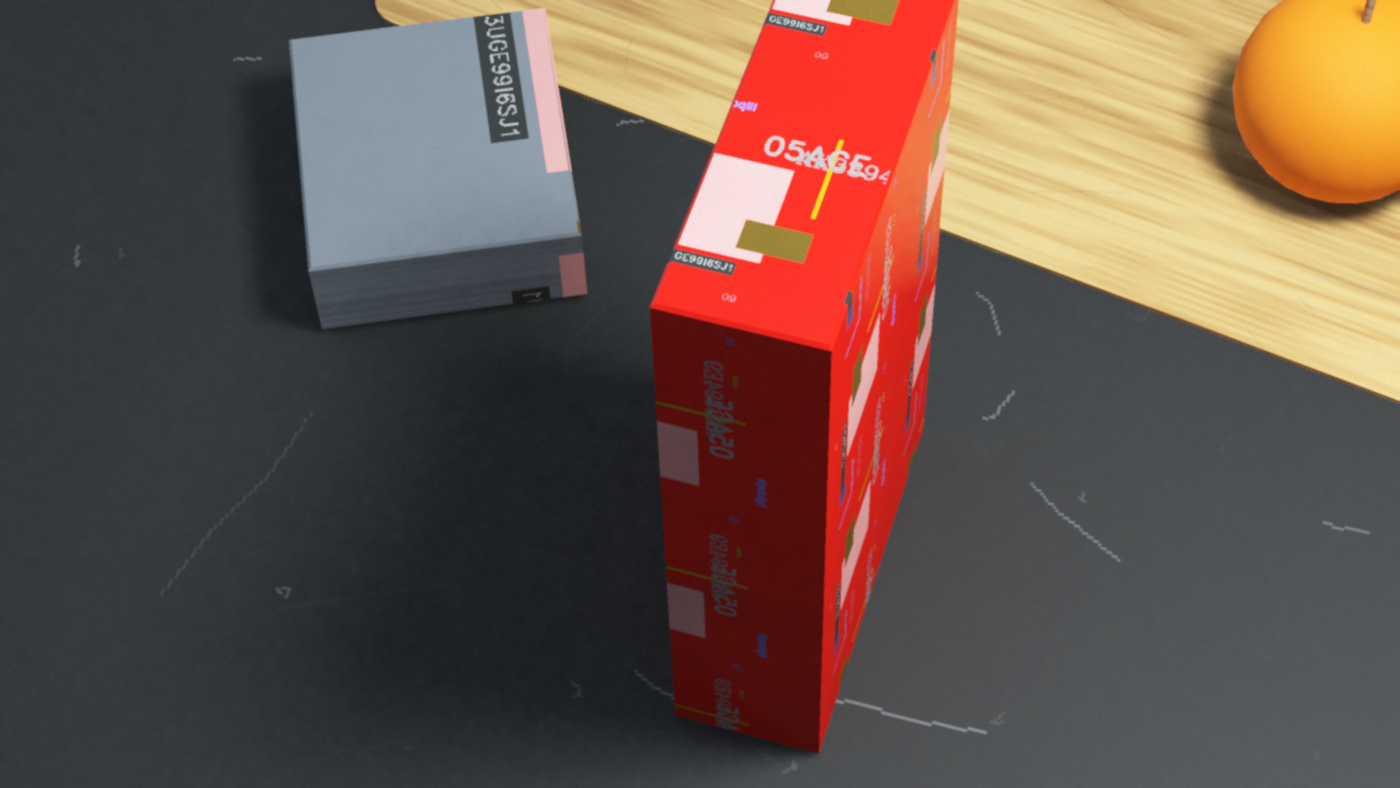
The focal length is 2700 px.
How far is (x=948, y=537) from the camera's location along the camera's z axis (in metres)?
0.68

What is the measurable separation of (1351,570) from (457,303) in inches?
9.51

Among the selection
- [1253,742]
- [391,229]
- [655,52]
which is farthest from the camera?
[655,52]

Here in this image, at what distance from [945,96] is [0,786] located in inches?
10.99

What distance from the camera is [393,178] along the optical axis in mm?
714

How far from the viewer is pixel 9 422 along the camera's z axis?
707 millimetres

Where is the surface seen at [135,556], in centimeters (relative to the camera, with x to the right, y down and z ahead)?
(-14.3, 4.1, 68.3)

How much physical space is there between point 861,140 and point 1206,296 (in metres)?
0.21

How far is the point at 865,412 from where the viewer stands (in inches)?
22.78

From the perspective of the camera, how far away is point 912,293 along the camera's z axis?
0.61 meters

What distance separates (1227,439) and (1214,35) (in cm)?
13.8

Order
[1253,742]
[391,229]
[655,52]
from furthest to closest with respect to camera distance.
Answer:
[655,52]
[391,229]
[1253,742]

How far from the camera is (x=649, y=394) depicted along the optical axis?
2.321 feet

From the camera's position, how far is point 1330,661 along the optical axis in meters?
0.66

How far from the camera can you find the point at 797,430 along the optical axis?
1.756 feet

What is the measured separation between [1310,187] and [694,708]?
0.721ft

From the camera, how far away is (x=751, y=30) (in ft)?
2.55

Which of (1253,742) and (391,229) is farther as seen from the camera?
(391,229)

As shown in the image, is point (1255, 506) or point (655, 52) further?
point (655, 52)

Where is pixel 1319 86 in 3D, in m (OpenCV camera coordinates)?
(0.160, -0.079, 0.697)

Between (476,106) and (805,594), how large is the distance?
204 millimetres

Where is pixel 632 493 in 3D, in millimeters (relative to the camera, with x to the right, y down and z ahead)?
(-17, 25, 690)
